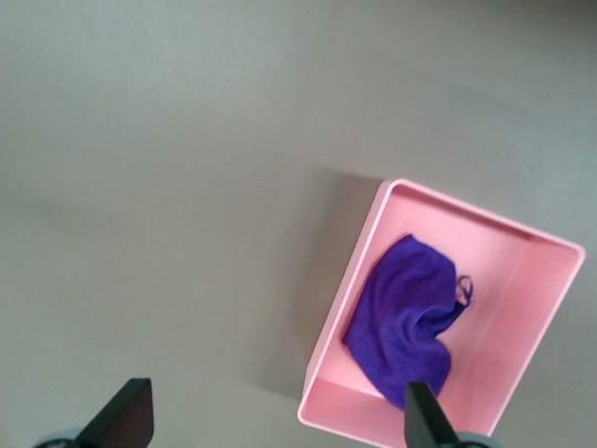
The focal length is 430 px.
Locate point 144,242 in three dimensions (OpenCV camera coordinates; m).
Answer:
(-0.208, 0.026, 0.587)

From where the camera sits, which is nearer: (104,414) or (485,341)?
(104,414)

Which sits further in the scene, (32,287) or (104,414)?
(32,287)

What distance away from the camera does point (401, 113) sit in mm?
544

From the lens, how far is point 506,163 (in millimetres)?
553

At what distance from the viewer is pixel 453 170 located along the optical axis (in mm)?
557

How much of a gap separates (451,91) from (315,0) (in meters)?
0.200

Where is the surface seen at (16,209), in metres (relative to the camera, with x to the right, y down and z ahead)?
(-0.378, -0.019, 0.584)

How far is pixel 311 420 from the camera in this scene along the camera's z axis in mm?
537

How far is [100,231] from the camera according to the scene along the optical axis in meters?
0.587

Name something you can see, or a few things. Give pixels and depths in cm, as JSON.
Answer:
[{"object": "cloth", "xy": [403, 311], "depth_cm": 55.7}, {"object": "pink bin", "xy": [516, 300], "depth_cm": 56.0}]

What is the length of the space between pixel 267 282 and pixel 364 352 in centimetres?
16.8

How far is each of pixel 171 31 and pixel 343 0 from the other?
213mm

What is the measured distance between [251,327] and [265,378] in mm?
84

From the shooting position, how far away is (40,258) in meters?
0.597

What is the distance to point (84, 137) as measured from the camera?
0.562 m

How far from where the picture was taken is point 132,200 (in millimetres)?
576

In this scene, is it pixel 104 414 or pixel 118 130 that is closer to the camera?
pixel 104 414
